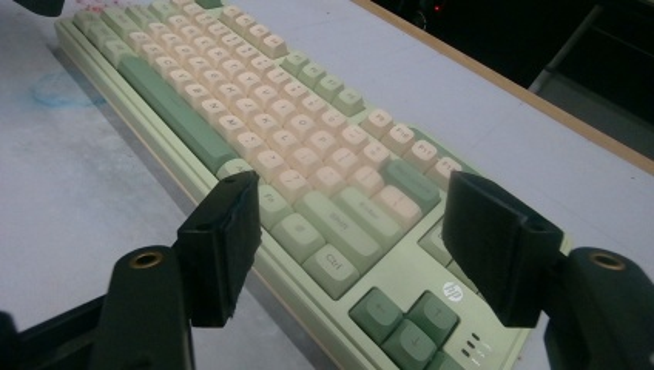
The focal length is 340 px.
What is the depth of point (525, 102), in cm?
39.4
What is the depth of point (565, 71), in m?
1.362
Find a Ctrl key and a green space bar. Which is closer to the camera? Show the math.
Ctrl key: at (327, 265), depth: about 15.5 cm
Green space bar: at (187, 124), depth: about 19.7 cm
Compare the depths: 15.5 < 19.7
Closer to the camera: Ctrl key
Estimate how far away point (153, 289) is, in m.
0.060
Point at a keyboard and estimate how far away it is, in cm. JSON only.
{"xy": [232, 104], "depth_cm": 22.2}
